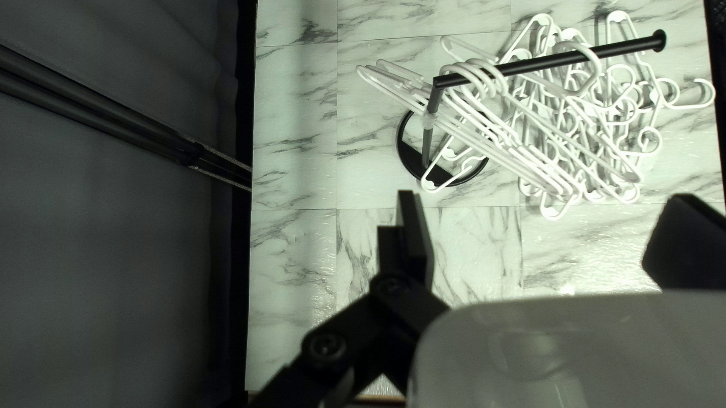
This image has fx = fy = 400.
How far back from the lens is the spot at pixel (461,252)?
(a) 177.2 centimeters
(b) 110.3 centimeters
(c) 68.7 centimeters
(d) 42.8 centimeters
(c) 68.7 centimeters
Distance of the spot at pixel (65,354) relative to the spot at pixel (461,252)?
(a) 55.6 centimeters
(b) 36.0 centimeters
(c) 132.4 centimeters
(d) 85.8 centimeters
(a) 55.6 centimeters
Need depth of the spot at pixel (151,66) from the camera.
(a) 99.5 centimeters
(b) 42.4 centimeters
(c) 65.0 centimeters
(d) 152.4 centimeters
(c) 65.0 centimeters
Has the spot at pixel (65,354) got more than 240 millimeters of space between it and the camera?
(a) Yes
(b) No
(a) Yes
